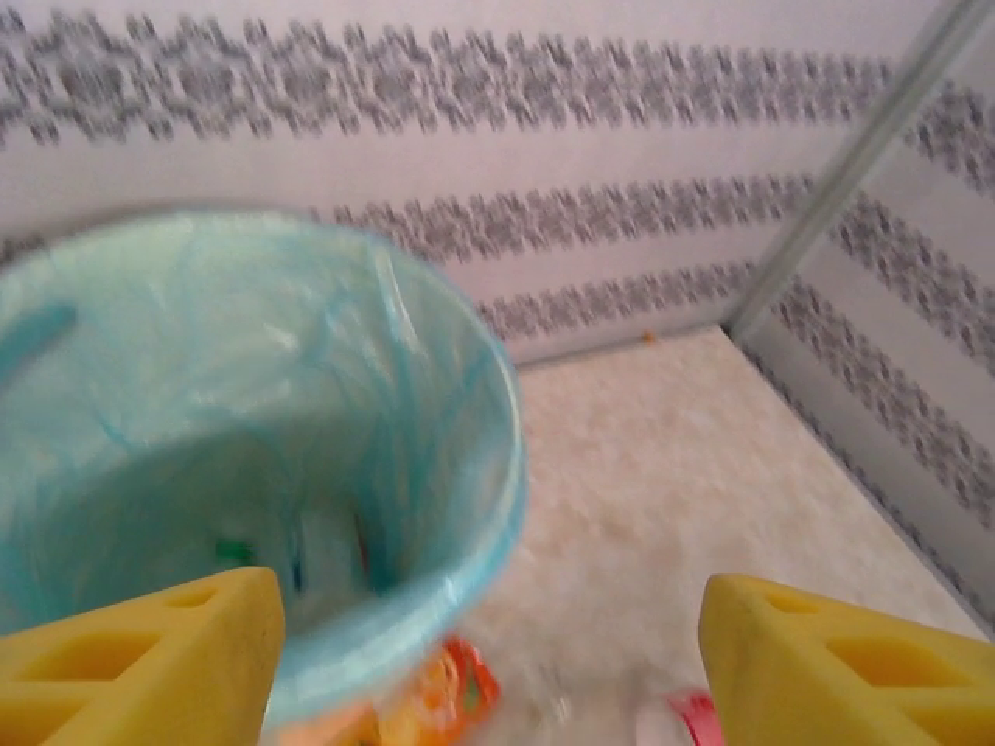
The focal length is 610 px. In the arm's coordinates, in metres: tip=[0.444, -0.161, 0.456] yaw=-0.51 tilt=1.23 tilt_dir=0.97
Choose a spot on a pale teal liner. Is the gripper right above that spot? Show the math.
Pale teal liner: pixel (233, 404)
Where the gripper would land: below the image
Gap right in the image: about -0.120 m
Gap up in the image: about 0.250 m
Image right, in the arm's axes = (cos(yaw), sin(yaw)) = (cos(-0.51), sin(-0.51)) = (0.873, -0.488)
Image up, in the arm's axes = (-sin(yaw), cos(yaw)) = (0.488, 0.873)
Move = gap right * image right + gap up * image up = -0.120 * (0.873, -0.488) + 0.250 * (0.488, 0.873) = (0.017, 0.277) m
Target = tip + move = (0.444, -0.161) + (0.017, 0.277) = (0.461, 0.116) m
Length of the move = sqrt(0.017^2 + 0.277^2) = 0.278 m
Lined up (within 0.02 m)? 0.278 >= 0.02, so no
